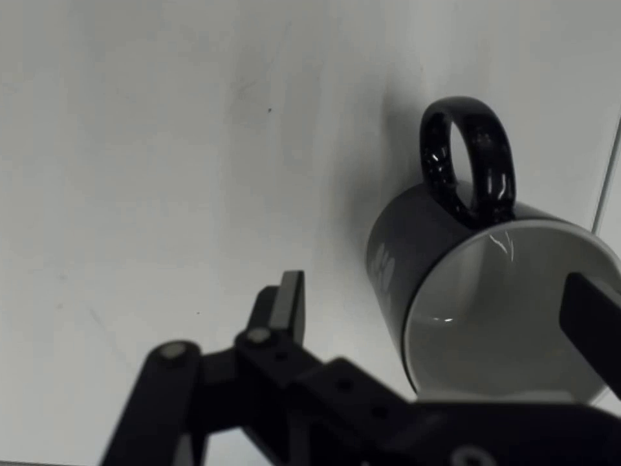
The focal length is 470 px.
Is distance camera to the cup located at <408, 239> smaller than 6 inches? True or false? False.
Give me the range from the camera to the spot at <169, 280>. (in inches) It's 10.1 inches away.
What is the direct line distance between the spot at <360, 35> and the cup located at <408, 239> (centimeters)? Straight line: 10.4 centimeters.
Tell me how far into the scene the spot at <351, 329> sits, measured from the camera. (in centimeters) The depth is 26.3 centimeters.
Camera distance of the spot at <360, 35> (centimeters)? Roughly 22.7 centimeters from the viewpoint.
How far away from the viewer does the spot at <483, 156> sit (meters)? Estimated at 0.162 meters.
